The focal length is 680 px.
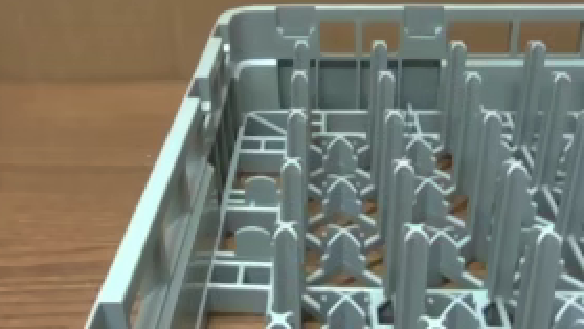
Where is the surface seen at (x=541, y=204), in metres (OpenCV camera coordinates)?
(0.158, 0.025, 0.438)

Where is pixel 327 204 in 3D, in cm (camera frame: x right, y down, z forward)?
(2.2, 2.4, 42.1)

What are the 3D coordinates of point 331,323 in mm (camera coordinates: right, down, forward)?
(18, 74, 326)

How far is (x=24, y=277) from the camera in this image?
39.9cm

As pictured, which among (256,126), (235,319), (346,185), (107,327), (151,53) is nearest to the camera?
(107,327)

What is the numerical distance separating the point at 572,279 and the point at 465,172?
102mm

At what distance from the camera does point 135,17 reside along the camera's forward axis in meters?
0.61

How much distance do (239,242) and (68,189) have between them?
152 millimetres

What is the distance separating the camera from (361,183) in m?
0.45

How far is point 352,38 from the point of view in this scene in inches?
20.19

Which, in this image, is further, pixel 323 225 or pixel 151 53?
pixel 151 53

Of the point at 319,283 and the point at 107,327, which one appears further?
the point at 319,283

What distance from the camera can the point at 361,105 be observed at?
1.719 ft

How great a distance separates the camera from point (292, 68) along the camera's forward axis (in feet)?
1.71

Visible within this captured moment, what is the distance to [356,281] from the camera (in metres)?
0.38

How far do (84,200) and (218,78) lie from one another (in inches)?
5.04

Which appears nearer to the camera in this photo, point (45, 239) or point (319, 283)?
point (319, 283)

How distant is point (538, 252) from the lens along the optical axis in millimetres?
273

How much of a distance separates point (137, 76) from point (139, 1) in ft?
0.25

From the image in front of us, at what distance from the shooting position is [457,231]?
42.3cm

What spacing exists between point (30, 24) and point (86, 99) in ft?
0.31

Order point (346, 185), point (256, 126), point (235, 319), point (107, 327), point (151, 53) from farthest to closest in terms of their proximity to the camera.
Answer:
point (151, 53) → point (256, 126) → point (346, 185) → point (235, 319) → point (107, 327)

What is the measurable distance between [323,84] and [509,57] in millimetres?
141
